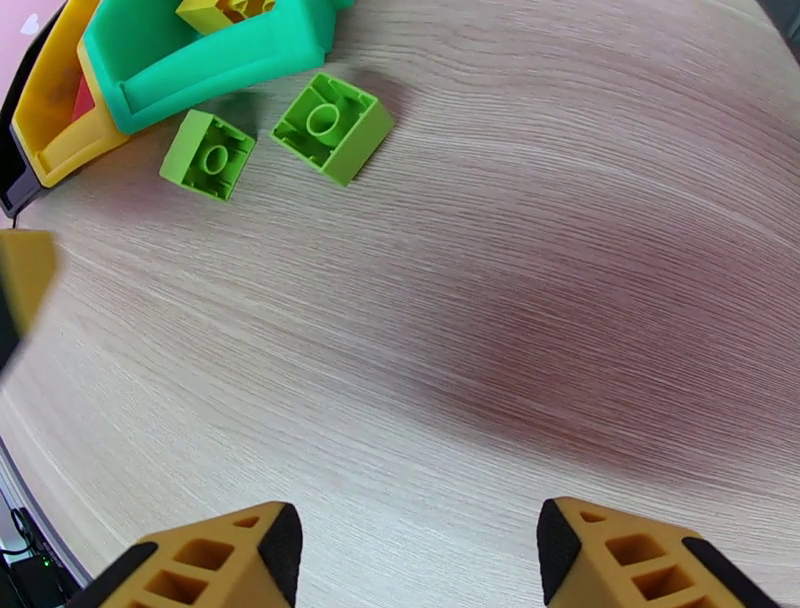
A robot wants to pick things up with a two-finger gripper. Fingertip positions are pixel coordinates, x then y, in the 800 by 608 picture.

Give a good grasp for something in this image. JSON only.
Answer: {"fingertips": [[178, 200], [272, 123]]}

